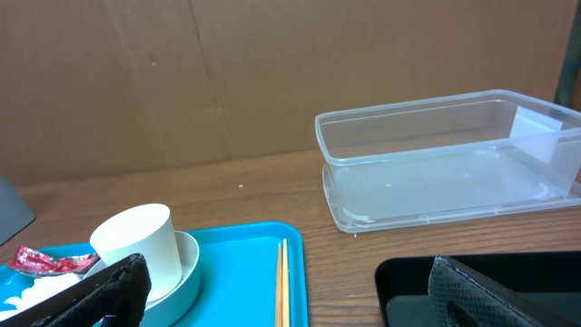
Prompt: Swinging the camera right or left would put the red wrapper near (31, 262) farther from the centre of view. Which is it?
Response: Right

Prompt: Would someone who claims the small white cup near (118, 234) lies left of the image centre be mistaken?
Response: No

